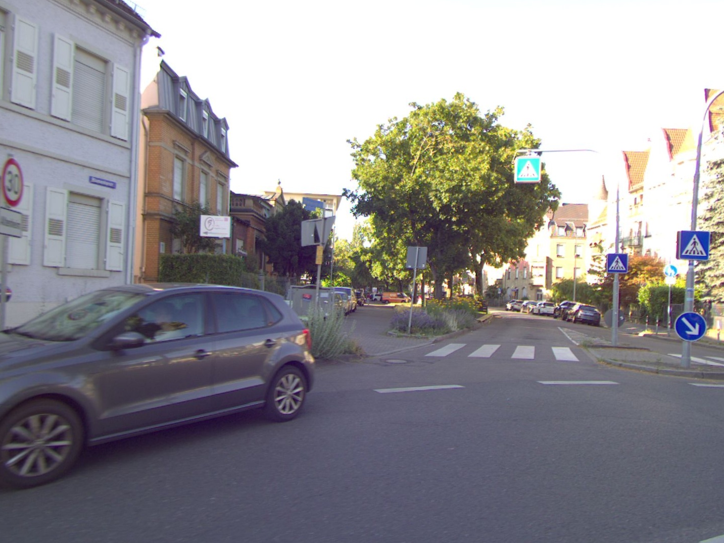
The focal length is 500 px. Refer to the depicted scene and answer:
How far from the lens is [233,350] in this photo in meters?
4.75

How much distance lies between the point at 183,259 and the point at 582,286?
5058 centimetres

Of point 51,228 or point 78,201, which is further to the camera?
point 78,201

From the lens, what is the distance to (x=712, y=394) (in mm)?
8140

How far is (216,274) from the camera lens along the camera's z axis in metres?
17.9

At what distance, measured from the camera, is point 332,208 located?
261 ft

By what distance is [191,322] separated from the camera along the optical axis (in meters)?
5.07

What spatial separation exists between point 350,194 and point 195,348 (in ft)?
72.5

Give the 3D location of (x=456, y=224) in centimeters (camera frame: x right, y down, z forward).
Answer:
(483, -232, 2567)

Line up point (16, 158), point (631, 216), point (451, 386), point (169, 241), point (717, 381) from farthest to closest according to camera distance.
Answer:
point (631, 216) → point (169, 241) → point (16, 158) → point (717, 381) → point (451, 386)

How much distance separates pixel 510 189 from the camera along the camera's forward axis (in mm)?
24677

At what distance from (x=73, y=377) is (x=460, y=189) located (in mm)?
21217

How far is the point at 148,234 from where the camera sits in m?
19.8

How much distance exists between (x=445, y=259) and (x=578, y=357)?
1385 cm

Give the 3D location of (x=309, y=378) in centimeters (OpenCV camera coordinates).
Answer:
(-61, 118, 566)

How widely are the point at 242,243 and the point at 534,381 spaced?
2473 centimetres

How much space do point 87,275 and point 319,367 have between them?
32.3 feet

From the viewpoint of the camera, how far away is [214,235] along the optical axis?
18.7 metres

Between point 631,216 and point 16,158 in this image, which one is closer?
point 16,158

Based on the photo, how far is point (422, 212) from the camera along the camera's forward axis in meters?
25.4

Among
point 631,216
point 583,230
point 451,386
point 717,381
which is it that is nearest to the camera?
point 451,386

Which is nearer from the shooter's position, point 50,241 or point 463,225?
point 50,241

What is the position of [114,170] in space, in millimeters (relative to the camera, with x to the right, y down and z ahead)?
(-6885, -2698, 13746)
